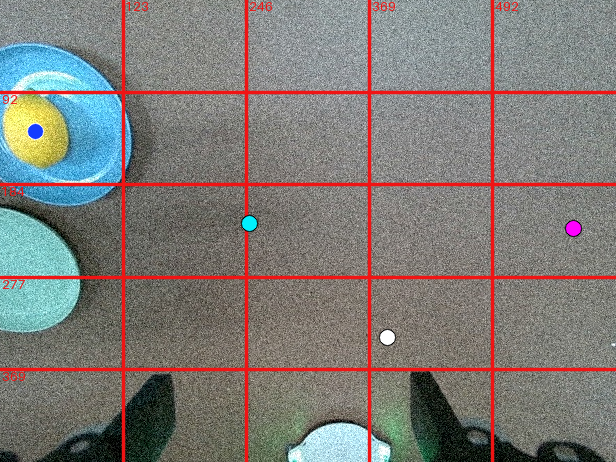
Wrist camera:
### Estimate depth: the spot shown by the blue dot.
47 cm.

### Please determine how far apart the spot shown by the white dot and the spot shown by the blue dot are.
56 cm.

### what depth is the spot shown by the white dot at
65 cm.

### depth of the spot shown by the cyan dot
58 cm.

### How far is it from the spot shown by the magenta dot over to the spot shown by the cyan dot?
48 cm.

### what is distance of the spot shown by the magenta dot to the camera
58 cm.

